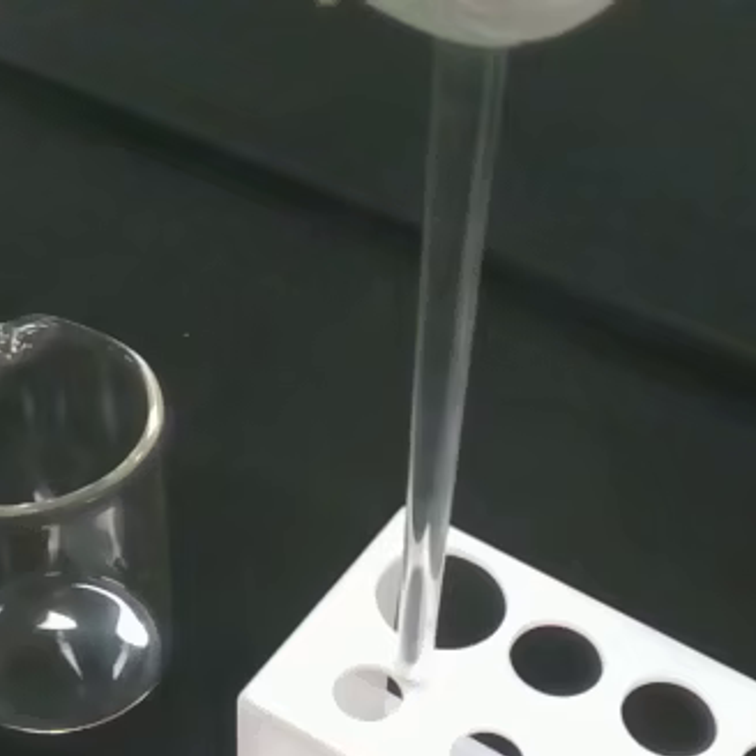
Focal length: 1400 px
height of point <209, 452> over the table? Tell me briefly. Measured up from the table, point <209, 452> is at 0.0 centimeters.
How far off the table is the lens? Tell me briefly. The camera is 34.5 centimeters above the table.
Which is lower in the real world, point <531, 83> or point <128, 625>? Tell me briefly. Of point <531, 83> and point <128, 625>, point <531, 83> is lower.
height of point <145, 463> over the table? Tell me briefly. Point <145, 463> is 9.6 centimeters above the table.
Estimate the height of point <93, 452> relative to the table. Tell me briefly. Relative to the table, the height of point <93, 452> is 7.1 centimeters.
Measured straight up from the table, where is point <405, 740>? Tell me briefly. Measured up from the table, point <405, 740> is at 8.7 centimeters.
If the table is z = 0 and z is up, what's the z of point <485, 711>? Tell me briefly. Point <485, 711> is 8.7 centimeters above the table.
